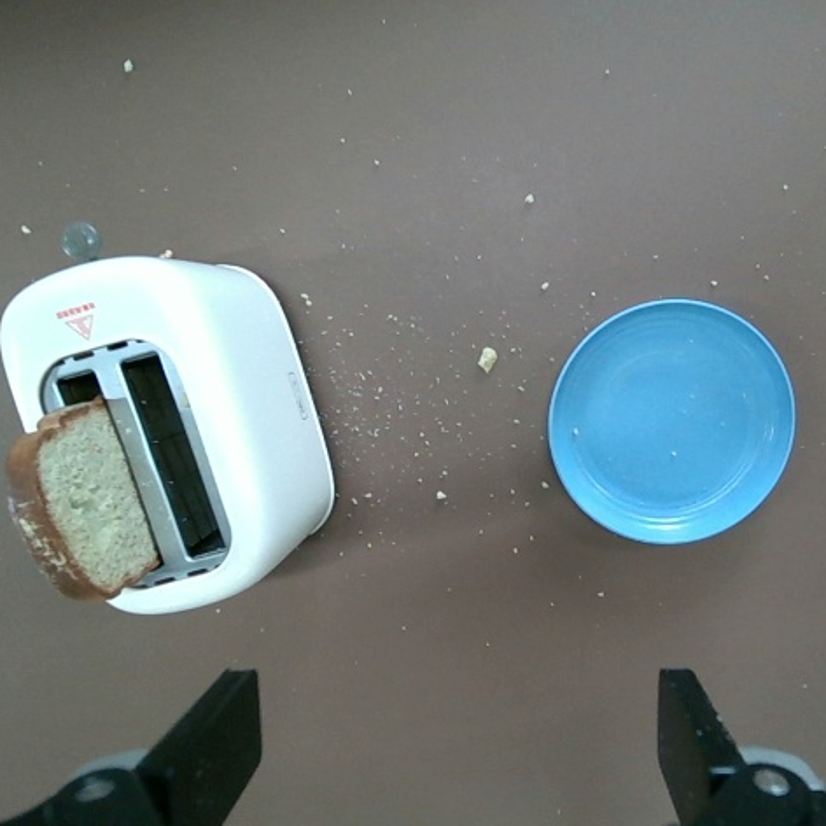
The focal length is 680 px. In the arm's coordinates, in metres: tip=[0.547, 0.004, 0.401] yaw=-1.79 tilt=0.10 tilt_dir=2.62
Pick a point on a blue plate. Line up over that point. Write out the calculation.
Blue plate: pixel (671, 410)
Where the gripper would land: (506, 413)
Error right in the image: about 0.136 m
Error up in the image: about 0.001 m
Image right, in the arm's axes = (cos(yaw), sin(yaw)) = (cos(-1.79), sin(-1.79)) = (-0.217, -0.976)
Image up, in the arm's axes = (-sin(yaw), cos(yaw)) = (0.976, -0.217)
Move = error right * image right + error up * image up = 0.136 * (-0.217, -0.976) + 0.001 * (0.976, -0.217) = (-0.029, -0.133) m
New position = tip + move = (0.547, 0.004) + (-0.029, -0.133) = (0.518, -0.129) m
Length of the move = sqrt((-0.029)^2 + (-0.133)^2) = 0.136 m
Lined up to begin with (within 0.02 m)? 0.136 >= 0.02, so no
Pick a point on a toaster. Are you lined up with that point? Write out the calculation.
Toaster: pixel (186, 345)
Where the gripper would land: (506, 413)
Error right in the image: about -0.184 m
Error up in the image: about 0.071 m
Image right, in the arm's axes = (cos(yaw), sin(yaw)) = (cos(-1.79), sin(-1.79)) = (-0.217, -0.976)
Image up, in the arm's axes = (-sin(yaw), cos(yaw)) = (0.976, -0.217)
Move = error right * image right + error up * image up = -0.184 * (-0.217, -0.976) + 0.071 * (0.976, -0.217) = (0.109, 0.164) m
New position = tip + move = (0.547, 0.004) + (0.109, 0.164) = (0.656, 0.168) m
Length of the move = sqrt(0.109^2 + 0.164^2) = 0.197 m
Lined up (within 0.02 m)? 0.197 >= 0.02, so no
